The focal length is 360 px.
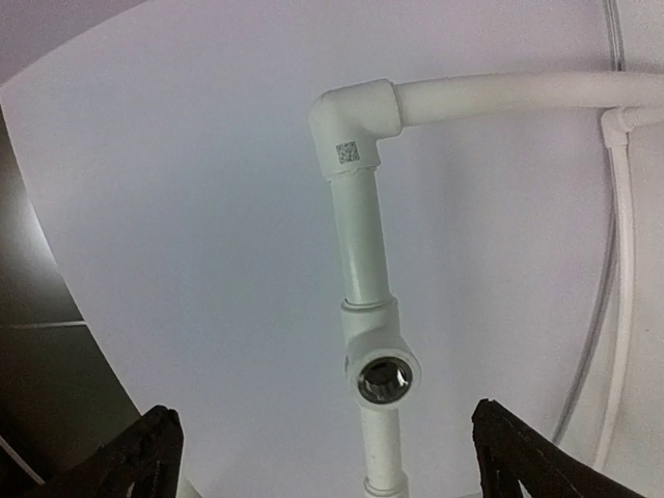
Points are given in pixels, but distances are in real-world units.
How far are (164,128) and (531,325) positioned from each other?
24.72 inches

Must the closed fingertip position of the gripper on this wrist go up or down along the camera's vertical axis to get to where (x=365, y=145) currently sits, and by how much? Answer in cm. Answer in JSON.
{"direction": "up", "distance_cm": 10.6}

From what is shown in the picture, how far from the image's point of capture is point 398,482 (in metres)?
0.219

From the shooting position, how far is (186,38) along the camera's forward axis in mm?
367

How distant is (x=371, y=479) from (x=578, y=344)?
1.771 feet

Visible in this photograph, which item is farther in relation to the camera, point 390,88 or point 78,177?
point 78,177

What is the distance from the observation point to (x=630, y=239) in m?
0.369

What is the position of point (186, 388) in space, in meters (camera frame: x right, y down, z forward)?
(-0.261, 0.262, 0.607)

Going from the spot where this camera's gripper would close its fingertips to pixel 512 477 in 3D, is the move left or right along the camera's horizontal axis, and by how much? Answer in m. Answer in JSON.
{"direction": "right", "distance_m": 0.050}

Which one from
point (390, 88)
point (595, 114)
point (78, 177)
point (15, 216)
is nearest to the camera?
point (390, 88)

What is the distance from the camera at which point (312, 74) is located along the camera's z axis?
0.385 m

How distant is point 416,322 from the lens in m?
0.519

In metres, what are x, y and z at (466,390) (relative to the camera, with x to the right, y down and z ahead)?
(0.256, 0.254, 0.578)

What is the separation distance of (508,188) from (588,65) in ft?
0.714

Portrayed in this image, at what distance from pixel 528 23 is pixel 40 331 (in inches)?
42.66

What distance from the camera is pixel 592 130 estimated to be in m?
0.385

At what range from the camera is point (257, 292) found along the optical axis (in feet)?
1.671

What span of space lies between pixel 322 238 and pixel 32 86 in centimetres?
51.2

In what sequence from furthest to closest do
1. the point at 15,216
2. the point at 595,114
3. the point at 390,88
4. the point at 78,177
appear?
1. the point at 15,216
2. the point at 78,177
3. the point at 595,114
4. the point at 390,88

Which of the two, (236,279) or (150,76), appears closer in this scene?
(150,76)

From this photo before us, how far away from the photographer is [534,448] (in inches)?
2.52

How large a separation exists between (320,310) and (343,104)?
37.8cm

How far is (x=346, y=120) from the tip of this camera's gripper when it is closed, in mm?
146

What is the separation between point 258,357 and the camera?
22.10 inches

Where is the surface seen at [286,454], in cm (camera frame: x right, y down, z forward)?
(-8.0, 43.9, 67.7)

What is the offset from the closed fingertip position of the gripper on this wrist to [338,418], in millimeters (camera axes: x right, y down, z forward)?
(24, 264, 523)

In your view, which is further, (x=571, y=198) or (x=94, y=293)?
(x=94, y=293)
